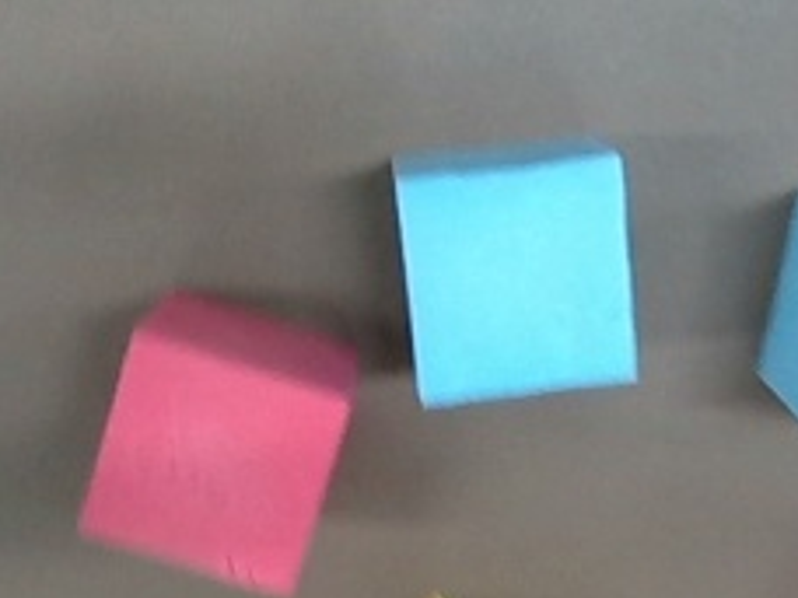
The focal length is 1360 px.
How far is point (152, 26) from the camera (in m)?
0.393
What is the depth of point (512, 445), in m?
0.428
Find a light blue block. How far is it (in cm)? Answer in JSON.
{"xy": [519, 229], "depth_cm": 35.2}
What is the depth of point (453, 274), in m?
0.355
